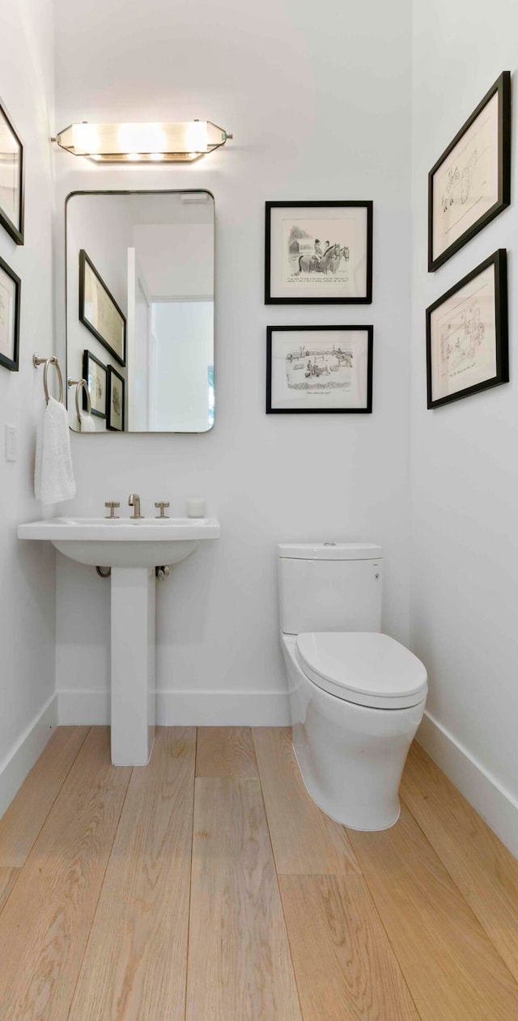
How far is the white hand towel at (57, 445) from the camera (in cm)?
172.5
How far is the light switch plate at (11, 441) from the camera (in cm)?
159.5
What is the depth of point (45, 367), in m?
1.77
